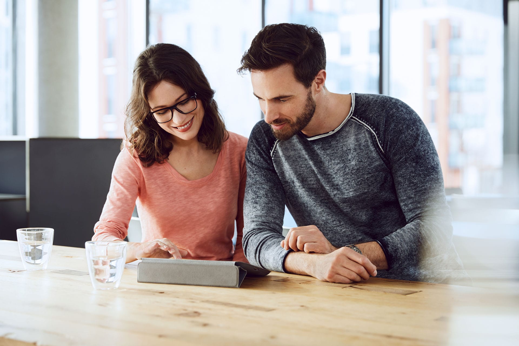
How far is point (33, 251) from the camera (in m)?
1.180
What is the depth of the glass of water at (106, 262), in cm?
96.2
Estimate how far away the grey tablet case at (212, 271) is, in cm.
101.4
